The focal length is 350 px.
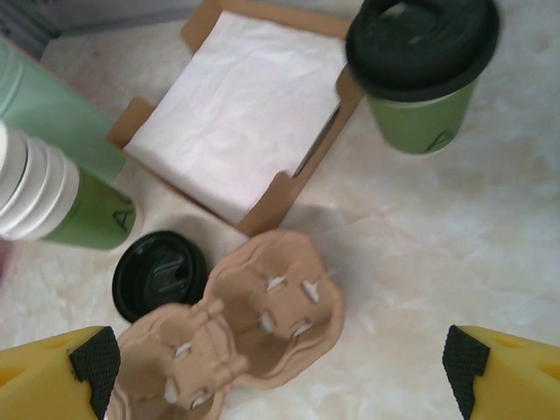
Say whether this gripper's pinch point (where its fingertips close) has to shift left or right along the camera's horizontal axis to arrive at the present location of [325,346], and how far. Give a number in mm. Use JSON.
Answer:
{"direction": "right", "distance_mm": 30}

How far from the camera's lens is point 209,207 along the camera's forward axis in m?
0.314

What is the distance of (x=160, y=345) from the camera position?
11.87 inches

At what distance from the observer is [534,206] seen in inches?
9.87

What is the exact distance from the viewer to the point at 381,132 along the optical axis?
0.286 metres

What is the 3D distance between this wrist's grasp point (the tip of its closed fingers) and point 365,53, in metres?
0.181

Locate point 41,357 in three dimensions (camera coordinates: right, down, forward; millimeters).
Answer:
(-51, 31, 73)

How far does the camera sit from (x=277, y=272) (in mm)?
298

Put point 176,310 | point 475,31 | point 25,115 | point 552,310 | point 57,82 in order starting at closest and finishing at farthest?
point 475,31
point 552,310
point 176,310
point 25,115
point 57,82

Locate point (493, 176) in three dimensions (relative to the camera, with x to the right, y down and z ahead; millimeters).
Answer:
(168, -29, 268)

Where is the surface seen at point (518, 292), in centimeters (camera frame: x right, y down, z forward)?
(16.6, 5.5, 23.8)

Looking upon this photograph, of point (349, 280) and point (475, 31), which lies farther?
point (349, 280)

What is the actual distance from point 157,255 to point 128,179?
0.133 m

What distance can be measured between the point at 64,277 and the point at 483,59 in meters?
0.459

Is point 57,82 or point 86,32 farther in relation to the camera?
point 86,32

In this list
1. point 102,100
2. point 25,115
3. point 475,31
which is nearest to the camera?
point 475,31

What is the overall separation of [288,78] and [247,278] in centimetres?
19.3

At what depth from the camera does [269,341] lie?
0.941ft

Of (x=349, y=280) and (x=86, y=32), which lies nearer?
(x=349, y=280)

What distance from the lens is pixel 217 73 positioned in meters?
0.372

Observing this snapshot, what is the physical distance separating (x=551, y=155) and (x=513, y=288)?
107 mm

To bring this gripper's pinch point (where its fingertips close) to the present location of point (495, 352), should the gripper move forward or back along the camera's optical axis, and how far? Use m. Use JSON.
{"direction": "back", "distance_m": 0.020}

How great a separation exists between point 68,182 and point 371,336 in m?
0.281

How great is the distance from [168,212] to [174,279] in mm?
88

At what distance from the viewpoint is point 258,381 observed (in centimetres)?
24.2

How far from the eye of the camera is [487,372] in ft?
0.249

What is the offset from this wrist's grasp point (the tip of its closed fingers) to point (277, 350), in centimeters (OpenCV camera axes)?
(-0.3, 7.7, 18.8)
